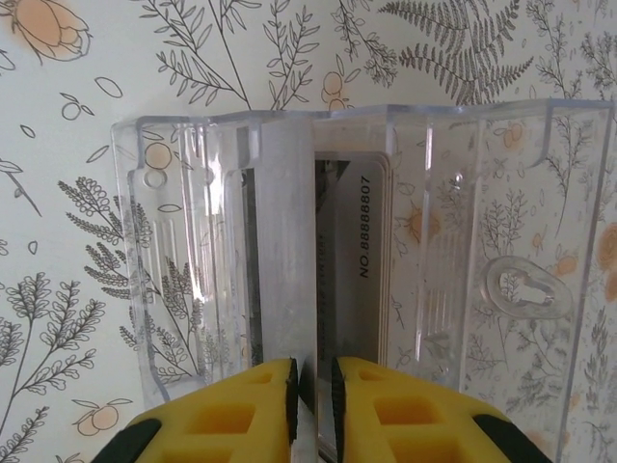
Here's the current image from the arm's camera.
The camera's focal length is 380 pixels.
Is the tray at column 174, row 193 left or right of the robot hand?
left
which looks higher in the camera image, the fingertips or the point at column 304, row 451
the fingertips
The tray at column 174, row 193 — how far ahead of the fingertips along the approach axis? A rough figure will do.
2 inches
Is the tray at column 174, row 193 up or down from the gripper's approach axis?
up
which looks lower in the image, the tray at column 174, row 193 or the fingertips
the fingertips
